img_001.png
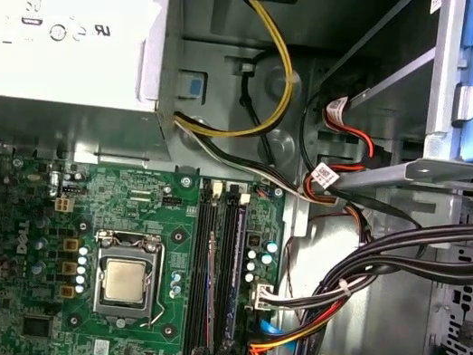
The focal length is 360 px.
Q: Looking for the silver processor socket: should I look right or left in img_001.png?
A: left
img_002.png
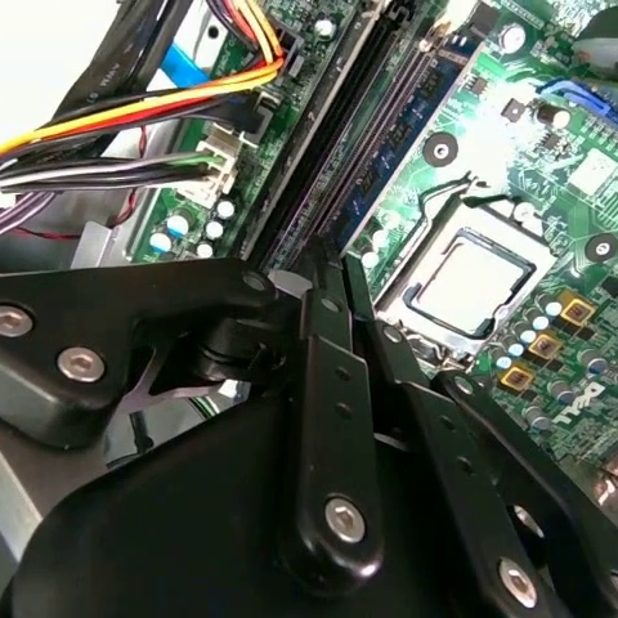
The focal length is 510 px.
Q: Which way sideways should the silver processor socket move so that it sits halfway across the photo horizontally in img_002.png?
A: left
